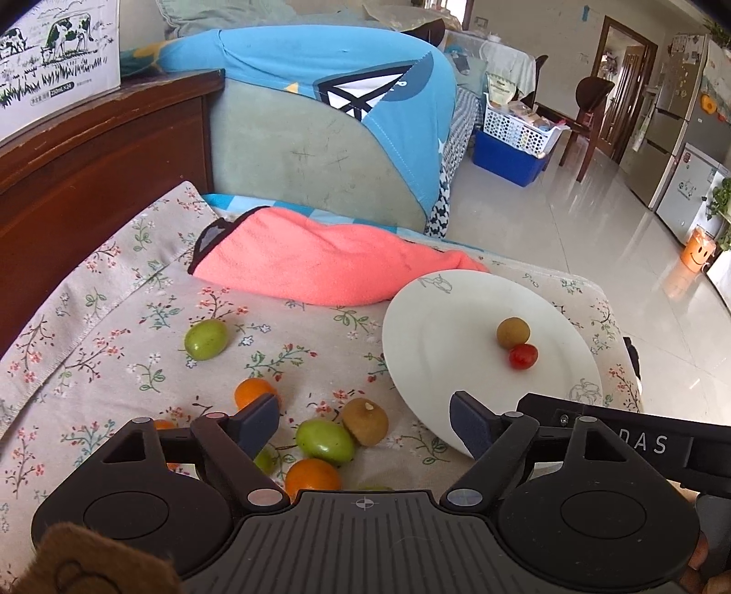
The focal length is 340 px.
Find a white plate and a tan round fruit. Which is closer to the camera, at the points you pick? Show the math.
White plate: at (440, 324), depth ≈ 29.4 cm
Tan round fruit: at (364, 417), depth ≈ 20.1 cm
Compare the depths: 20.1 < 29.4
Answer: tan round fruit
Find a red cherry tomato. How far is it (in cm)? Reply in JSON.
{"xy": [524, 355], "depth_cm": 26.2}
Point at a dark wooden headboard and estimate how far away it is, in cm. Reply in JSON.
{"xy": [153, 126], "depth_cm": 28.8}
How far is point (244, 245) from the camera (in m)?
0.303
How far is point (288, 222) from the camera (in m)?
0.332
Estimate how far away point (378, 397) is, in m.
0.240
